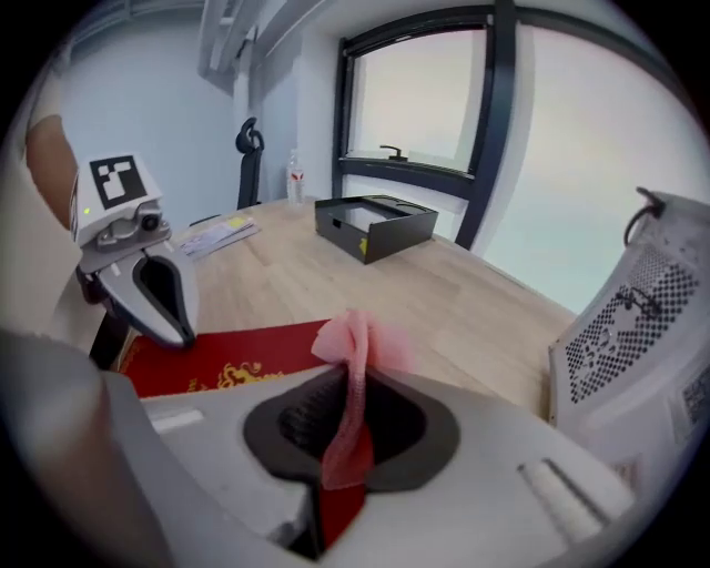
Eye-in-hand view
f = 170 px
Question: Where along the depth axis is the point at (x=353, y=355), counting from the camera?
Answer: 10.7 cm

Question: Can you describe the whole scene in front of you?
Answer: I'm looking over a light wooden table by dark-framed windows, with a soft pink item held between my gripper's jaws. A flat red item with gold decoration lies on the table, along with an open dark box, some papers and a clear bottle farther back. Another gripper with a black and white marker is on the left, and a white device with a perforated panel stands on the right.

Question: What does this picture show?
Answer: It shows a wrist or hand-held gripper's view of a wooden table, with a pink piece of soft material in the jaws and a second gripper on the left.

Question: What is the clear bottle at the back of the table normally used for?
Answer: It is normally used for holding a drink, such as water.

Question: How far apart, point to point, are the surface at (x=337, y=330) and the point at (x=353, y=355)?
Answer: 2.5 cm

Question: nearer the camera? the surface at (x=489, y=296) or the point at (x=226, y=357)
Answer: the point at (x=226, y=357)

